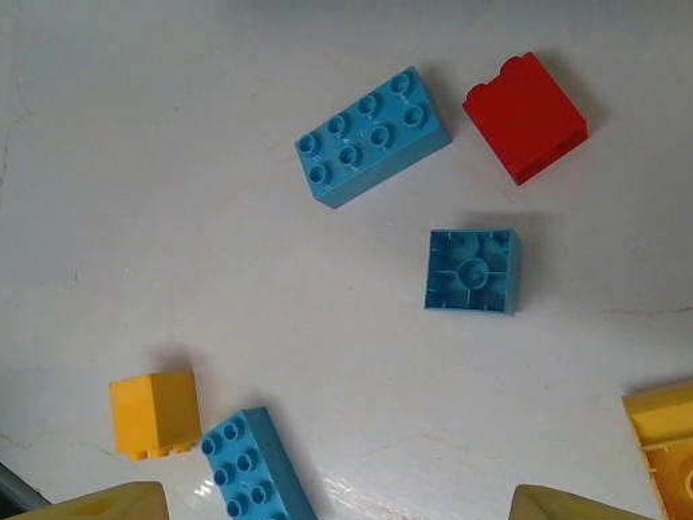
If you swept your gaze across the photo from one side edge to the other, which edge, right or left, should you start from to reach the blue lego seen at (472,262) as late as possible?
Left.
If you flipped this picture across its horizontal axis, on which side of the blue lego seen at (472,262) would the yellow lego seen at (156,414) be: right or left?
Left.
Suppose you stand behind the camera facing the same way. Which shoulder, left or right, is the yellow lego seen at (156,414) farther from?
Right.
